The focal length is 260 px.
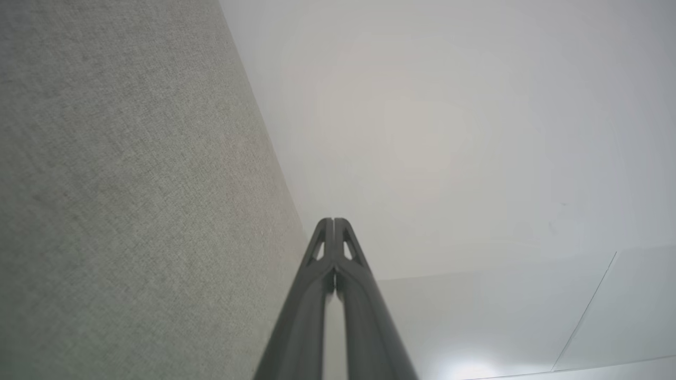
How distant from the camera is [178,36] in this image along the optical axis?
211 mm

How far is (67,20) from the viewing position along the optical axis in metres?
0.12

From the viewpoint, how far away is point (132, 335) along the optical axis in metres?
0.14

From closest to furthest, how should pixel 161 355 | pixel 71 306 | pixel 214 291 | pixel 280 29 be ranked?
pixel 71 306 < pixel 161 355 < pixel 214 291 < pixel 280 29

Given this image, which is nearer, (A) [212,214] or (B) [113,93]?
(B) [113,93]

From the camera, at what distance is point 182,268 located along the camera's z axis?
176mm

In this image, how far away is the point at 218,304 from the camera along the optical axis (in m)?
0.21

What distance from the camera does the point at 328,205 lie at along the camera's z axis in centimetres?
66.6

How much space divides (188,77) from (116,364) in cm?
20.4

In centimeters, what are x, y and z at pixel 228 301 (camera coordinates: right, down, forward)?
(-9.3, 10.2, 21.9)

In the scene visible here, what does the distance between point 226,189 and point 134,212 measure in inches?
3.66

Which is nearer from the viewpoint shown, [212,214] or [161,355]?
[161,355]

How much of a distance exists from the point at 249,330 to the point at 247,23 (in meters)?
0.49

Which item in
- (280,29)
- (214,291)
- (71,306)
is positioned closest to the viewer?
(71,306)

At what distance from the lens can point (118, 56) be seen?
15.2 cm

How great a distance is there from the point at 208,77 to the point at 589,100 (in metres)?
0.61

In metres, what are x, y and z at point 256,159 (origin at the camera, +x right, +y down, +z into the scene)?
(-0.099, -0.028, 0.316)

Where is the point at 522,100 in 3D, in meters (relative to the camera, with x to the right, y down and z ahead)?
(0.340, -0.151, 0.466)

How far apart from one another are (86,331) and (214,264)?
94 mm

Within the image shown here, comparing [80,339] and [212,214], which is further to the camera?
[212,214]

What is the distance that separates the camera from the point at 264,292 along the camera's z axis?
11.00 inches

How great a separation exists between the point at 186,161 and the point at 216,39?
0.16 metres

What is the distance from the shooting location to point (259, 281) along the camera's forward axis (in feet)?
0.90
